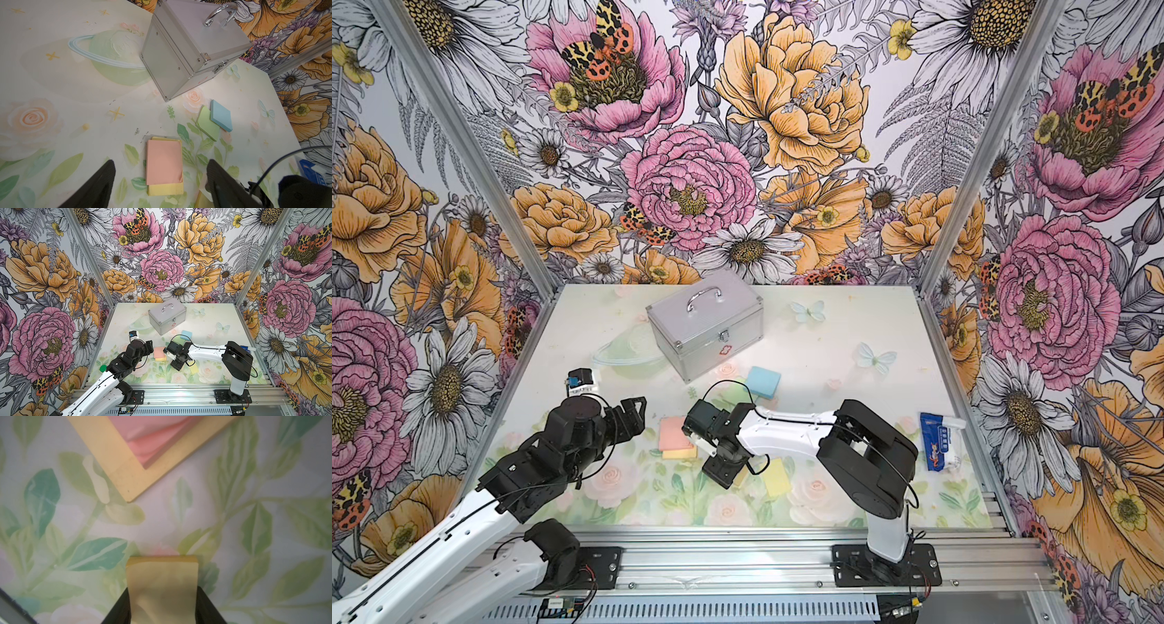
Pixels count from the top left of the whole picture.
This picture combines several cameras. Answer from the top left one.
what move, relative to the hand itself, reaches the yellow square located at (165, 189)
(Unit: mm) To bring the fingertips to the yellow square located at (165, 189), the gripper must move 6 millimeters to the right, 165 millimeters down and 70 millimeters forward.
